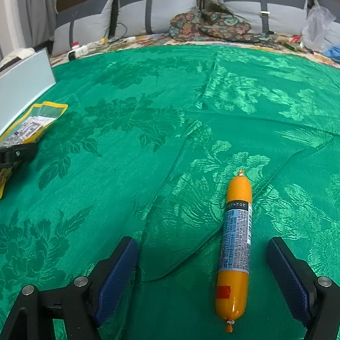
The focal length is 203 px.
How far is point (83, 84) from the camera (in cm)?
30.2
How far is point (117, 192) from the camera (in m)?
0.147
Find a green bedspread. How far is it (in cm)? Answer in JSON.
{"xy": [268, 117], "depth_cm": 20.6}
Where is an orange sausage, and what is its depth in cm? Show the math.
Pixel: (235, 251)
Edges: (220, 250), (250, 252)
Apparent span = √((250 - 220)² + (252 - 250)²) = 30 px
Physical span ≈ 1.6 cm
Distance = focal length × physical span / apparent span = 203 × 1.6 / 30 = 10.8 cm
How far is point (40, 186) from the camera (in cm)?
15.2
